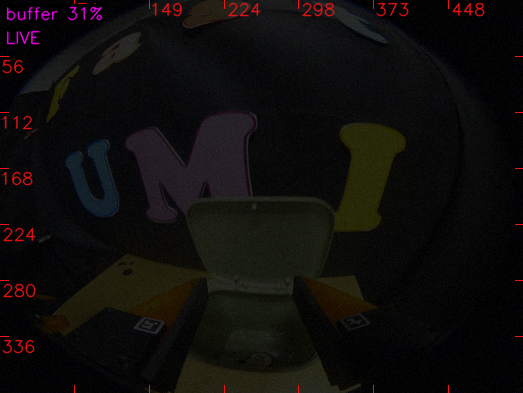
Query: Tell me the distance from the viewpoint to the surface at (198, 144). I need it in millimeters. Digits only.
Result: 348
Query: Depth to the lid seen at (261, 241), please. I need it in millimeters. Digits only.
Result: 223
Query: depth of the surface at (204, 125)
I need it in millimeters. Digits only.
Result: 329
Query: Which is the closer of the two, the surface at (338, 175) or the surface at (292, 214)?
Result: surface at (292, 214)
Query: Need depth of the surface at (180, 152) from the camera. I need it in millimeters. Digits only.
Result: 360
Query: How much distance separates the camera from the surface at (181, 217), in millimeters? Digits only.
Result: 448
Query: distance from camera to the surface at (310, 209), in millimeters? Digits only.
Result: 186
